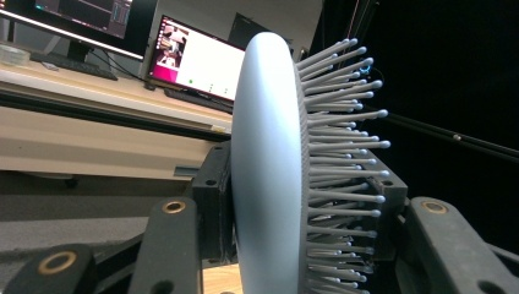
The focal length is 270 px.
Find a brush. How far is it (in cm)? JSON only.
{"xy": [289, 201], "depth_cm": 6.9}
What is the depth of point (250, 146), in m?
0.073
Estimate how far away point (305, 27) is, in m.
5.287
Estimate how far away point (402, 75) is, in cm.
123.3
